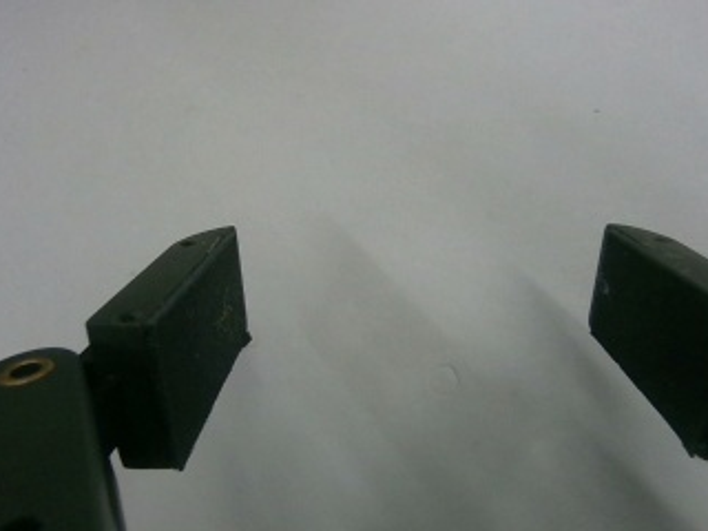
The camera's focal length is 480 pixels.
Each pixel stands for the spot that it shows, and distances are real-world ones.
How far is pixel (125,306) from pixel (372,275)?
0.07 meters.
In this picture, how far from the camera is pixel (226,116)?
0.16 meters.
In three-dimensional space, how far apart are pixel (226,116) and pixel (527,321)?
0.12 meters.
Which lies at a shorter distance from the camera: pixel (613,503) or pixel (372,275)?
Pixel (613,503).
what is distance of pixel (375,56) to the camera
0.16 meters.
Judging by depth only, is pixel (125,306) nearer to the viewer than pixel (485,213)?
Yes.
Quick one: depth of pixel (527,321)?
0.11 meters.
What is the true 3D distance from pixel (613,503) to pixel (485,213)?
0.07 meters.
